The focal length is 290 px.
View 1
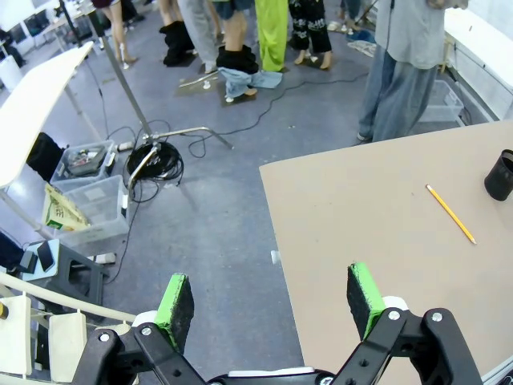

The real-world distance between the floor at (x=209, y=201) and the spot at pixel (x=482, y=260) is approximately 1.48 metres.
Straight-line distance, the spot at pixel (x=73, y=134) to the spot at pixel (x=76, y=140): 0.12 metres.
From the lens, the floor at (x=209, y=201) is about 1.73 metres away.
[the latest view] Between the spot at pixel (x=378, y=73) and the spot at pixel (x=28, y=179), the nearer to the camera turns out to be the spot at pixel (x=378, y=73).
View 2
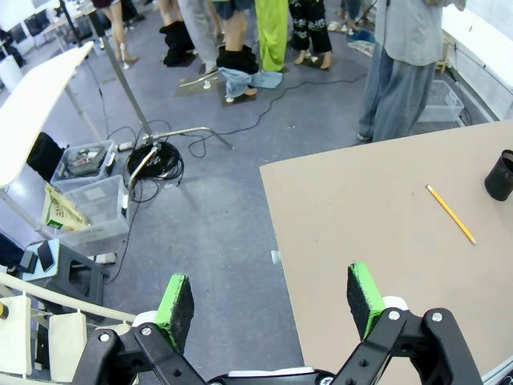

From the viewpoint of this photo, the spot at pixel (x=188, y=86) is 2.50 metres away.
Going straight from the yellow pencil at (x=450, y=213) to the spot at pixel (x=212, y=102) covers 2.08 metres.
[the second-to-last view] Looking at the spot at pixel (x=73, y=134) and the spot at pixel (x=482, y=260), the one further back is the spot at pixel (x=73, y=134).
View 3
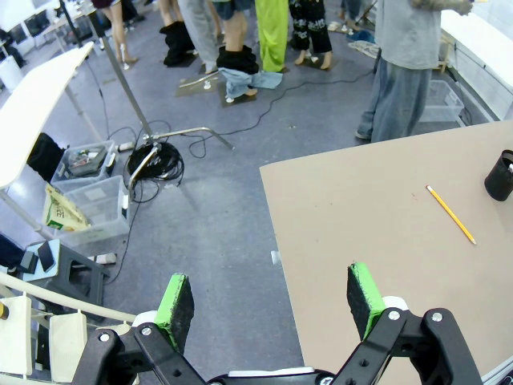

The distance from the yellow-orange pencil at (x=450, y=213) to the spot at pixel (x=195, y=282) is 1.25 metres.
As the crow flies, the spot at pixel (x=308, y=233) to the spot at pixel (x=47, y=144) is 2.19 metres.
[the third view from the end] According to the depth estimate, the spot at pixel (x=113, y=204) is 1.81 metres from the camera.
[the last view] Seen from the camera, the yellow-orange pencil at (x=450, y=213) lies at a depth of 0.53 metres.
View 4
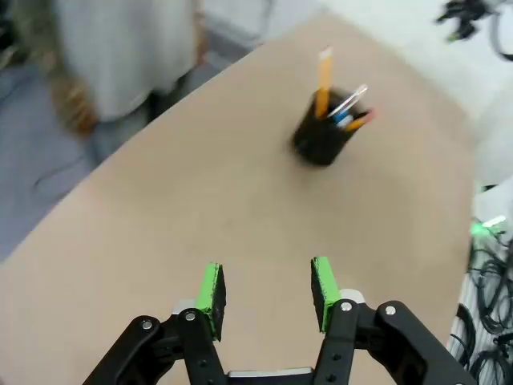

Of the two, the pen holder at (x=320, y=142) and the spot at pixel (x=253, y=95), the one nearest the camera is the pen holder at (x=320, y=142).
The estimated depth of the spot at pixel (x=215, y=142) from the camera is 0.42 metres.
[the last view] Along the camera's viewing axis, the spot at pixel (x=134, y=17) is 0.38 metres out.
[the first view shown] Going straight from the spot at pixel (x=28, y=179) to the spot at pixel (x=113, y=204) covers 1.34 metres.
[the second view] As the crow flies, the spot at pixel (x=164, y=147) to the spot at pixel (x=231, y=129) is 0.50 metres.
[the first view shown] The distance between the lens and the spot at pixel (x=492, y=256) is 0.46 metres.
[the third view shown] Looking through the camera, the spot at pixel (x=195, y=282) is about 1.45 metres away.
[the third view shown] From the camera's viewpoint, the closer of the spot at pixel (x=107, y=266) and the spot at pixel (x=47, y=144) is the spot at pixel (x=107, y=266).
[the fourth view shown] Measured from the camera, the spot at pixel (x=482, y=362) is 0.48 metres away.
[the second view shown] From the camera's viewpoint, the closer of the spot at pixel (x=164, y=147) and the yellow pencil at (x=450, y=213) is the yellow pencil at (x=450, y=213).
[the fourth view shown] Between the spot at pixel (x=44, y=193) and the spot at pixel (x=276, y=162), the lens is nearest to the spot at pixel (x=276, y=162).
